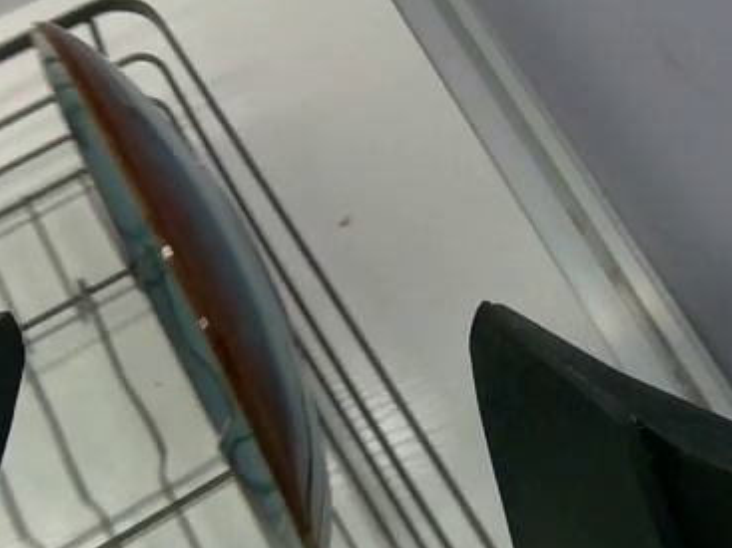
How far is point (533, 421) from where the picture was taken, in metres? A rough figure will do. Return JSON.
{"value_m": 0.12}
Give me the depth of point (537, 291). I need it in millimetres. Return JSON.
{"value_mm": 412}
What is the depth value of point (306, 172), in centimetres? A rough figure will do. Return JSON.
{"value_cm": 42}
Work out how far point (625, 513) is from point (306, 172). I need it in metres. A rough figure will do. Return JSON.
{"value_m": 0.35}
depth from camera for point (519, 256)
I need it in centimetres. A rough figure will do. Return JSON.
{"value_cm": 42}
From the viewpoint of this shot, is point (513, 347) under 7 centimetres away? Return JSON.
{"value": false}
